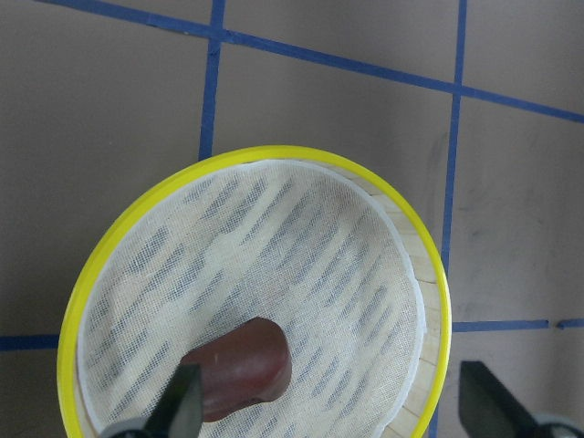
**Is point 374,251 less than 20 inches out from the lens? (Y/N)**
Y

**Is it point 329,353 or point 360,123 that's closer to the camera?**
point 329,353

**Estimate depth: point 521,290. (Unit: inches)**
18.0 inches

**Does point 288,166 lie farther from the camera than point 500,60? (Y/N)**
N

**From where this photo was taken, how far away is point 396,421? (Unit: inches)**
10.7 inches

